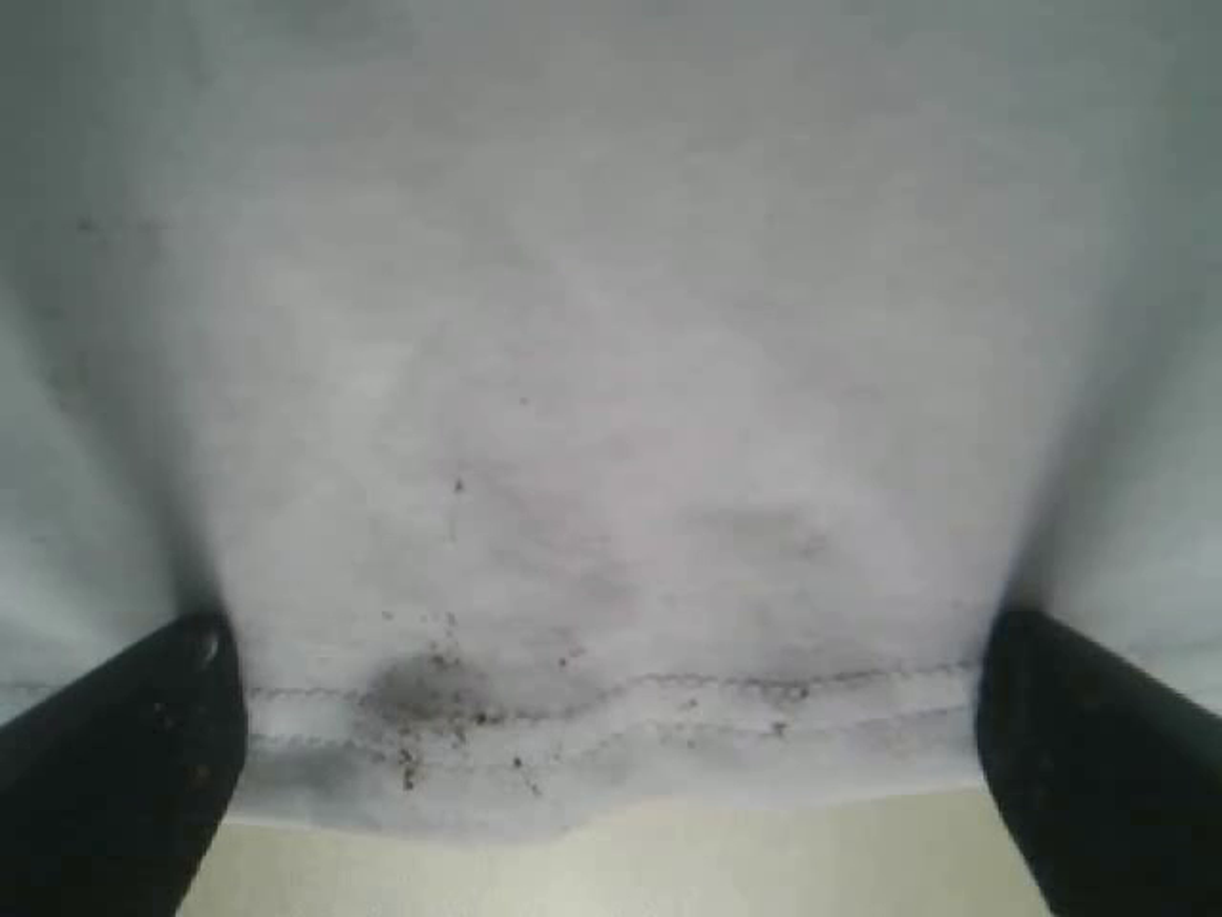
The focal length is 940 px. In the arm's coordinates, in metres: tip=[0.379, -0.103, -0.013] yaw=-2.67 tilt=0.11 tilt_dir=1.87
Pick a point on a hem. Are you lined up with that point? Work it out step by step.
Hem: pixel (611, 694)
Going straight down, the gripper lands at: (620, 685)
Gap right in the picture ≈ 0.000 m
Gap up in the picture ≈ -0.001 m
Picture right, in the arm's axes = (cos(yaw), sin(yaw)) = (cos(-2.67), sin(-2.67)) = (-0.891, -0.454)
Picture up, in the arm's axes = (-sin(yaw), cos(yaw)) = (0.454, -0.891)
Move = gap right × picture right + gap up × picture up = 0.000 × (-0.891, -0.454) + (-0.001) × (0.454, -0.891) = (0.000, 0.001) m
Target = tip + move = (0.379, -0.103) + (0.000, 0.001) = (0.379, -0.102) m
Distance to move = √(0.000² + 0.001²) = 0.001 m
Lined up (within 0.02 m)? 0.001 < 0.02, so yes
